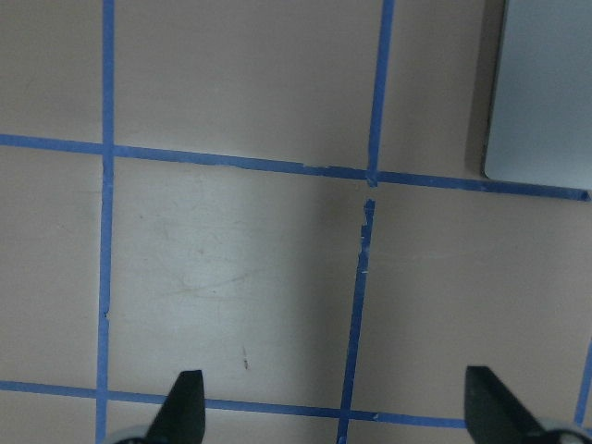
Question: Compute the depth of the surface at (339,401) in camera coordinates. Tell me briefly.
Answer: The z-distance from the camera to the surface at (339,401) is 43.4cm.

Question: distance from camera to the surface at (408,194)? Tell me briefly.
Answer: The surface at (408,194) lies at roughly 40.0cm from the camera.

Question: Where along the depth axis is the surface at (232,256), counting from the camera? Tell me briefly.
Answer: The surface at (232,256) lies at roughly 40.7cm from the camera.

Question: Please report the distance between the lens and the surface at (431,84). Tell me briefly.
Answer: From the viewpoint of this photo, the surface at (431,84) is 38.5cm away.

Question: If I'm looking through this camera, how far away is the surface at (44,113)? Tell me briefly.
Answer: The distance from the camera to the surface at (44,113) is 38.1cm.

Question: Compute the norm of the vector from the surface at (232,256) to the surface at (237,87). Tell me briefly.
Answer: Straight-line distance, the surface at (232,256) to the surface at (237,87): 15.5cm.

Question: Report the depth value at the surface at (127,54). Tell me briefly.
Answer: The camera is separated from the surface at (127,54) by 37.5cm.

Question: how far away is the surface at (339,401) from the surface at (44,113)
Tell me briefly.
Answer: From the surface at (44,113) to the surface at (339,401) it is 39.0cm.

